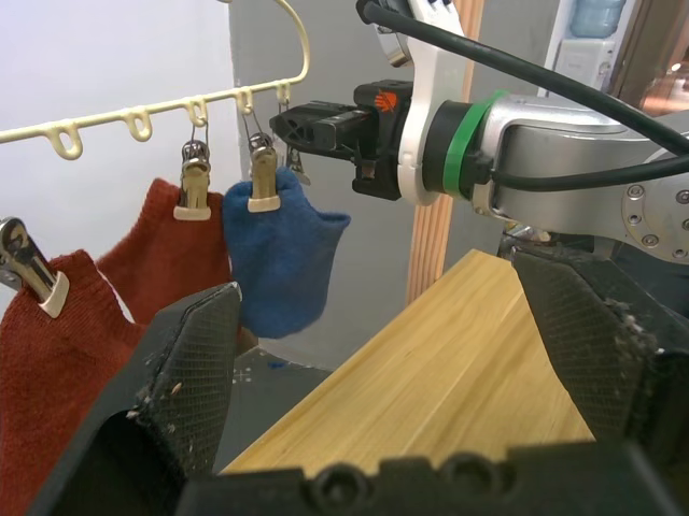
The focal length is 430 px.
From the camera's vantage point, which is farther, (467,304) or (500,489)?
(467,304)

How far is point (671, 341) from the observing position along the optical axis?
0.061 metres

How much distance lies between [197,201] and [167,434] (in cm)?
18.7

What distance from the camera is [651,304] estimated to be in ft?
0.226

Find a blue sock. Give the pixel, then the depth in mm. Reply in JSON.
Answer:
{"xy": [277, 253], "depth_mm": 263}

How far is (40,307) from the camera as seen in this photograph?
0.172 meters

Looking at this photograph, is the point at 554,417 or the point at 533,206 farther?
the point at 554,417

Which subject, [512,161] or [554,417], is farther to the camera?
[554,417]

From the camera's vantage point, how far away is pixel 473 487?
0.166 ft

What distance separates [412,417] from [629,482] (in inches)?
12.03

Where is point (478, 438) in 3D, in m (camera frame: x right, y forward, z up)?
(0.100, 0.319, -0.138)

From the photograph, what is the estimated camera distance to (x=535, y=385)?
372 millimetres

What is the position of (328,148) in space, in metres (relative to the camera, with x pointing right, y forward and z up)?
(-0.008, 0.212, 0.053)

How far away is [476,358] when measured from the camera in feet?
1.315

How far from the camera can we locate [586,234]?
189 mm

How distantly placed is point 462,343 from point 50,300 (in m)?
0.349

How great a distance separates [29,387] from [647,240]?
267mm

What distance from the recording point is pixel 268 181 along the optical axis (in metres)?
0.235
